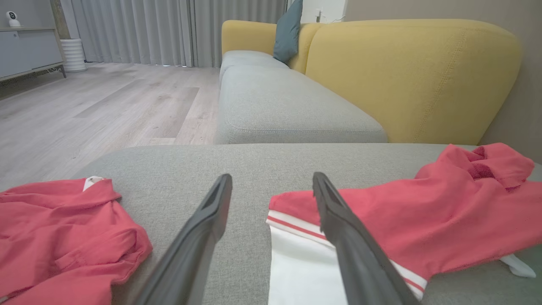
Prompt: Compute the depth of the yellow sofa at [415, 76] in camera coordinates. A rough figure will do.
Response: Around 64 centimeters.

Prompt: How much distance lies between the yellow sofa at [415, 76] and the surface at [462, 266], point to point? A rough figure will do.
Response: Around 64 centimeters.

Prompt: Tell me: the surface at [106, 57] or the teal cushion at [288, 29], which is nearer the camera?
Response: The teal cushion at [288, 29].

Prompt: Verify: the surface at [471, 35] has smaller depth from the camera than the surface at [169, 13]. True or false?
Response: True.

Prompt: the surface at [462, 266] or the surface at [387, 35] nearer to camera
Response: The surface at [462, 266].

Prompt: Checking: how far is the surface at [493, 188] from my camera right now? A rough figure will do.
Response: Around 23 centimeters.

